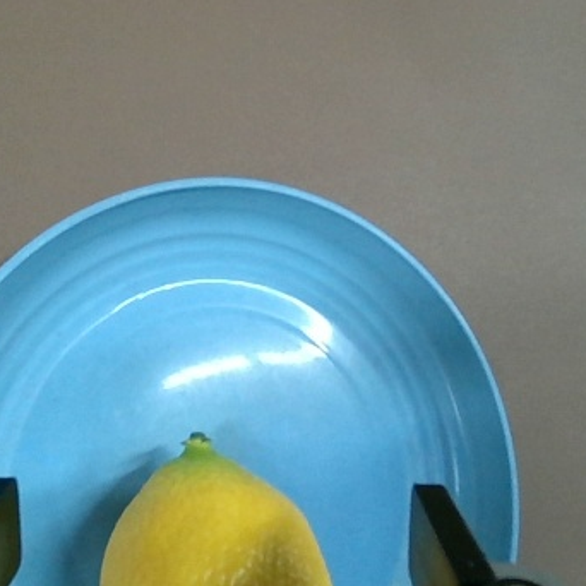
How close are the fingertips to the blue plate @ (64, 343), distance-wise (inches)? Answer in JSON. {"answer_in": 2.9}
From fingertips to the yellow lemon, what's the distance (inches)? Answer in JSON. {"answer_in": 0.7}
